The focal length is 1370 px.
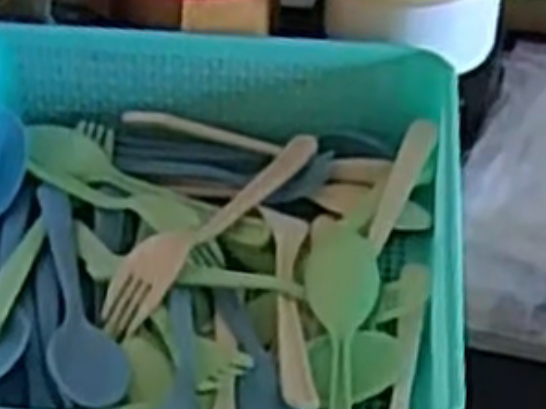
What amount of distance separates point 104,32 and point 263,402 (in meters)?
0.229

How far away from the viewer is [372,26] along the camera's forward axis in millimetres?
693

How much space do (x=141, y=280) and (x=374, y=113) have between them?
0.158 metres

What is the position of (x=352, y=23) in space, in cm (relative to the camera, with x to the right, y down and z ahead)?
(4.1, -9.3, 70.1)

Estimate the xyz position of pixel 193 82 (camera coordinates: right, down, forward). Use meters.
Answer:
(-0.041, -0.063, 0.702)

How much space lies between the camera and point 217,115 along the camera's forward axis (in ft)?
2.307

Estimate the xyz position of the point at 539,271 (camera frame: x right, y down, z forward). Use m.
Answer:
(0.125, 0.031, 0.648)

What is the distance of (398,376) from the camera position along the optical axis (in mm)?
594

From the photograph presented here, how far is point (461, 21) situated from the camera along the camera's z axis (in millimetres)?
695

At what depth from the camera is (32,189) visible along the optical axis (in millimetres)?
670

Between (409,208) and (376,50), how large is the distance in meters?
0.084

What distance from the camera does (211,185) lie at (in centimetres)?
70.7

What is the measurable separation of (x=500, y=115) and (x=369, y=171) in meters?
0.095

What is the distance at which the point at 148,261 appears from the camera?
61.1 centimetres

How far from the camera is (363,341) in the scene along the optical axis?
60.2cm

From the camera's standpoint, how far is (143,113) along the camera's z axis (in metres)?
0.703

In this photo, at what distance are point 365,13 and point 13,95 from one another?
0.182 metres
